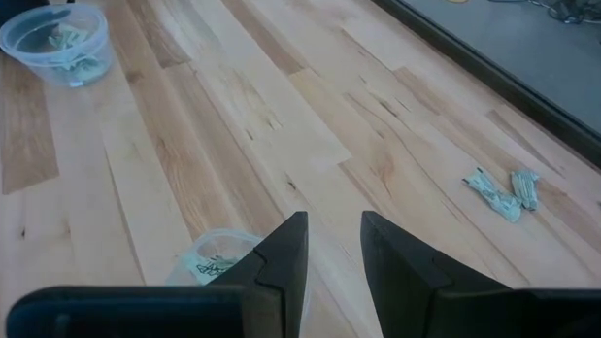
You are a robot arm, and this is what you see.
Question: Assess if the spot at (27,181) is at a larger distance from the camera than the spot at (585,94).
Options: Yes | No
Answer: No

Question: Assess if the spot at (402,59) is at a larger distance from the camera than the spot at (85,124).
Options: Yes | No
Answer: Yes

Question: Assess if the spot at (120,232) is at a larger distance from the camera than the spot at (339,126).
Options: Yes | No
Answer: No

Question: Is the gap between the camera and the spot at (47,177) smaller than 57 cm?
Options: No | Yes
Answer: Yes

Question: Measure the spot at (27,181) to the spot at (339,126), straight line.
Options: 57.5 cm | 105.5 cm | 31.4 cm
Answer: 31.4 cm

Question: Taking depth into account, what's the distance between the spot at (120,232) and the spot at (85,124)?
Options: 22.3 cm | 14.8 cm
Answer: 14.8 cm

